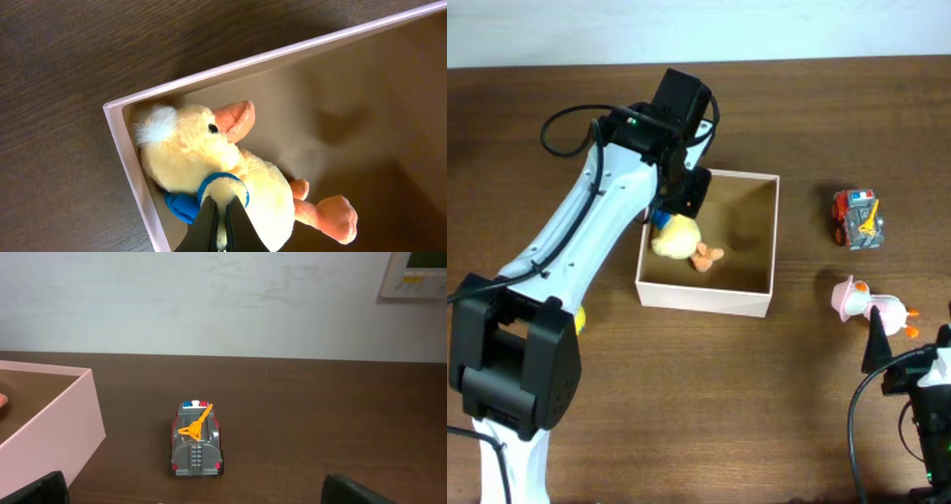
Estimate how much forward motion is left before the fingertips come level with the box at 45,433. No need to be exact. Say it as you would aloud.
fourteen centimetres
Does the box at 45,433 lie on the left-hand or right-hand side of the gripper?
left
